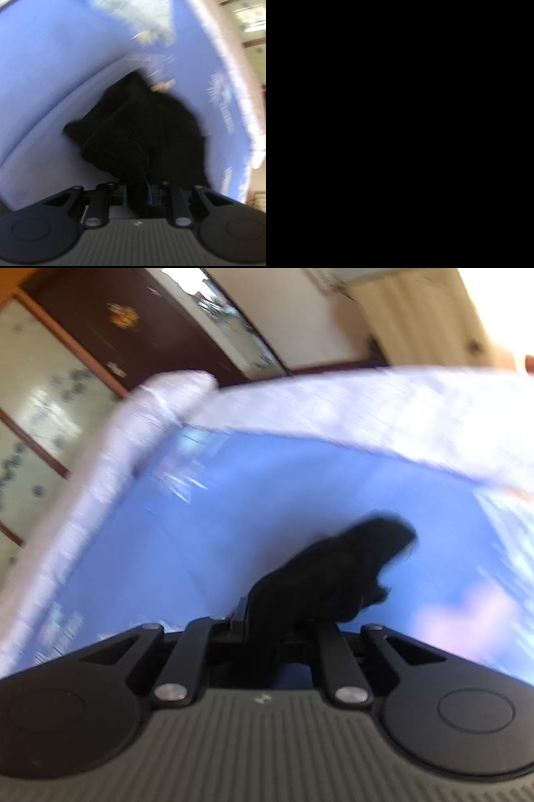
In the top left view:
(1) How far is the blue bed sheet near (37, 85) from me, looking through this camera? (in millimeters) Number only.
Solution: 150
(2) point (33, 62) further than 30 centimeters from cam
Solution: no
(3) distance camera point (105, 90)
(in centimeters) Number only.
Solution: 21.3
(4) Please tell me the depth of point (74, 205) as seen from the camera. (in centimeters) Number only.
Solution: 7.0
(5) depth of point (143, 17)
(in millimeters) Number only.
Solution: 247
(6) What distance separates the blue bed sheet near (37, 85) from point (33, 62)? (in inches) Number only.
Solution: 1.4
